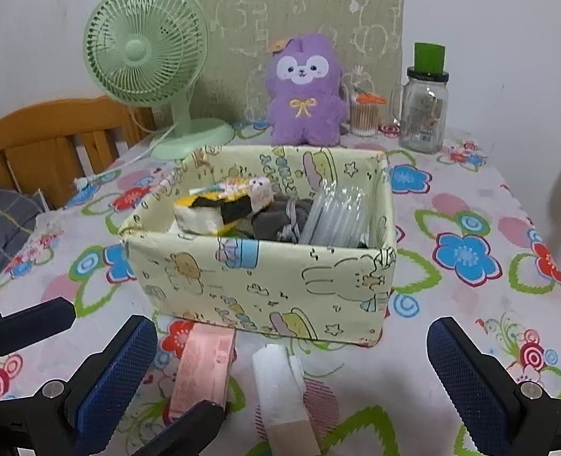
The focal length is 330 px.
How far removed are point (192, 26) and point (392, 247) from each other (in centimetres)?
42.9

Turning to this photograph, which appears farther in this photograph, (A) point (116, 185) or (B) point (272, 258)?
(A) point (116, 185)

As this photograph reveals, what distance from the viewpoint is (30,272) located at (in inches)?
13.28

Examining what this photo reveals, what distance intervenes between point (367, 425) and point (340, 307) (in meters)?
0.088

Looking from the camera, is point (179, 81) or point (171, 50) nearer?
point (171, 50)

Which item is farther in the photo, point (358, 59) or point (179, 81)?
point (358, 59)

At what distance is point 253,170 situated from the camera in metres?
0.333

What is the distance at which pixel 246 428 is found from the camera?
196 millimetres

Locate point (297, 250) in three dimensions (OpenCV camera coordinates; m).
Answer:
(0.010, 0.013, 0.192)

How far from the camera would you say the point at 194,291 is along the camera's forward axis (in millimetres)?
237

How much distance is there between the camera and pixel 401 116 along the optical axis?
0.506 meters

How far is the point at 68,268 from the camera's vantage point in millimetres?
343

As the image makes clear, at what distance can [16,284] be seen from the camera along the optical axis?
319mm

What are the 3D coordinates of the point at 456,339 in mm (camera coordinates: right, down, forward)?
(56, 36, 90)

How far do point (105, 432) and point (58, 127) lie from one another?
94.6 cm

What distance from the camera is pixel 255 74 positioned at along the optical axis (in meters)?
0.624

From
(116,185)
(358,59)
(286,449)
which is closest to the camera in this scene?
(286,449)

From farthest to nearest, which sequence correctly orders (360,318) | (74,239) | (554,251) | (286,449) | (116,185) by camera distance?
(554,251)
(116,185)
(74,239)
(360,318)
(286,449)

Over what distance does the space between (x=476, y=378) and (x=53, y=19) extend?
3.320 ft

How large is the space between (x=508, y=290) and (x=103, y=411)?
1.104 feet

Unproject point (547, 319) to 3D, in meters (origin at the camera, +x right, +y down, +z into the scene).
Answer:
(0.255, 0.088, 0.226)

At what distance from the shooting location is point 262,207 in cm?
27.7

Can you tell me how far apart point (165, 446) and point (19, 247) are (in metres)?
0.957
